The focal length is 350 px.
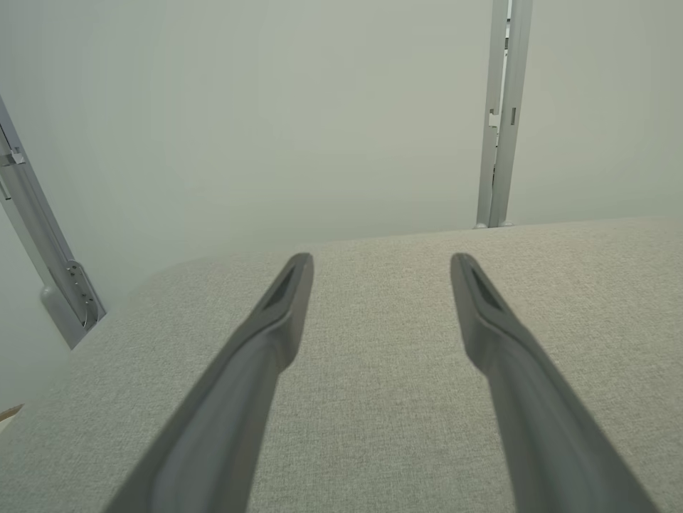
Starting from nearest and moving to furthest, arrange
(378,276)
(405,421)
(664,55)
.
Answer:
(405,421), (378,276), (664,55)

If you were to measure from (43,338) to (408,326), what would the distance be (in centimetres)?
76.8

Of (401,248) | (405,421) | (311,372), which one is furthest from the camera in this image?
(401,248)

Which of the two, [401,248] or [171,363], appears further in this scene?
[401,248]

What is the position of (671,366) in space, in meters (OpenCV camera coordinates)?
(0.260, 0.087, 0.250)

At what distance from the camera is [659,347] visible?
0.27m

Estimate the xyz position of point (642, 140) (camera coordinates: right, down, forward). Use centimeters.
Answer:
(66.0, -25.4, 69.5)

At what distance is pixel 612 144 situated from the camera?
2.314 feet

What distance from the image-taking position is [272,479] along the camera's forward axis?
0.750 ft

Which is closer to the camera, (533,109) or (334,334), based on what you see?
(334,334)

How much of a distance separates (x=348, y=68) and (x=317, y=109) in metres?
0.10

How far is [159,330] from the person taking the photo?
382 mm

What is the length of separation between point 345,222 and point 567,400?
0.76m

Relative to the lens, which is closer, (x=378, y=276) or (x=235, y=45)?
(x=378, y=276)

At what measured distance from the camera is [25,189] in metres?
0.74

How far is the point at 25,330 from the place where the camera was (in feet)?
2.21

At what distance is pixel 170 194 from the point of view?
78.3cm

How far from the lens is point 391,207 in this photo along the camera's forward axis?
0.79 meters

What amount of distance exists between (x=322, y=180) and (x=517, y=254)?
462 millimetres

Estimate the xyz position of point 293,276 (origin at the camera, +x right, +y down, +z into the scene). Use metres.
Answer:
(-0.013, 0.005, 0.096)

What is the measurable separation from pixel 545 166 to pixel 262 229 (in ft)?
2.16

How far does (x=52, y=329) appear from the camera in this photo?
74.0 cm

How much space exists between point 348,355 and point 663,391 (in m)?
0.24
